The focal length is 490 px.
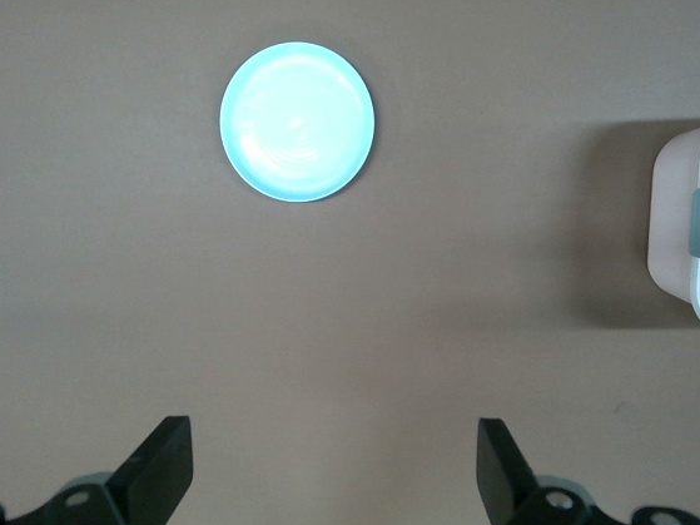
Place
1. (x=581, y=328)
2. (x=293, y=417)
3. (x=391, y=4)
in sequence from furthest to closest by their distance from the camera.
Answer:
(x=293, y=417) → (x=581, y=328) → (x=391, y=4)

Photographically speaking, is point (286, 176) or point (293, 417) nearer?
point (286, 176)

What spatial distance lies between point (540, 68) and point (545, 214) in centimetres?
17.4

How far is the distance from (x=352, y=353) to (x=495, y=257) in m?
0.221

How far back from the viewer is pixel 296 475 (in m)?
0.665

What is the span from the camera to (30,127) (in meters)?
0.619

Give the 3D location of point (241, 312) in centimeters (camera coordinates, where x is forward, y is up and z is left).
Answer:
(63.6, -6.5, 14.1)

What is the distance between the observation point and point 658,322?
601 mm

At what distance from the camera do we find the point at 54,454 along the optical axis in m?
0.685

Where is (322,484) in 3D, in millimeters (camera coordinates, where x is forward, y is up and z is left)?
(665, -304, 38)

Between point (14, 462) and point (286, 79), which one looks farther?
point (14, 462)

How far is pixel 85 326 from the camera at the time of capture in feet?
2.144

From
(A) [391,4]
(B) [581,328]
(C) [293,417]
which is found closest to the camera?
(A) [391,4]

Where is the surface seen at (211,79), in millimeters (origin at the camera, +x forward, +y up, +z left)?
(595, 223, 169)

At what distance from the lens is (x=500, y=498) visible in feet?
0.411

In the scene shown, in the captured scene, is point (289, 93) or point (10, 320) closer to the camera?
point (289, 93)

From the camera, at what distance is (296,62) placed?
0.576m

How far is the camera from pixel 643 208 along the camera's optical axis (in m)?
0.582

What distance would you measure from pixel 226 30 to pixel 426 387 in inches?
20.13

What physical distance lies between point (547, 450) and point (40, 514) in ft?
2.151

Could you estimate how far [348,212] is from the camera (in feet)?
1.993

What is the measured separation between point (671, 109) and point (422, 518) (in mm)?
613
